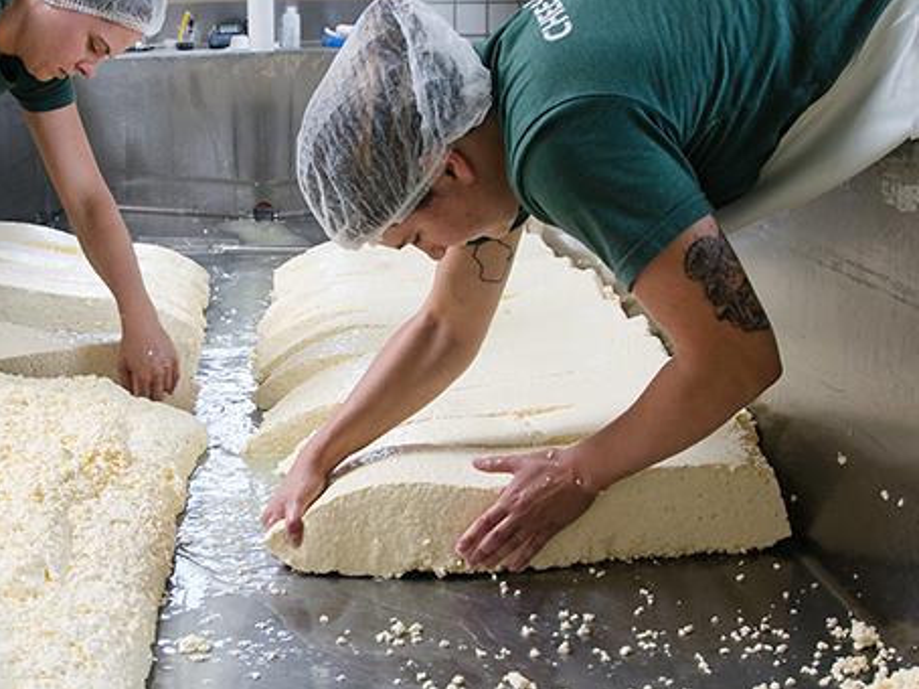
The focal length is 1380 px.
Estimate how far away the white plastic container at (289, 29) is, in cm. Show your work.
Edges: (291, 4), (291, 49)
Actual span ~ 15.7 cm
Span in the image = 49 - 4 = 45 px
Distance = focal length * actual span / span in the image = 1380 * 15.7 / 45 = 481.5 cm
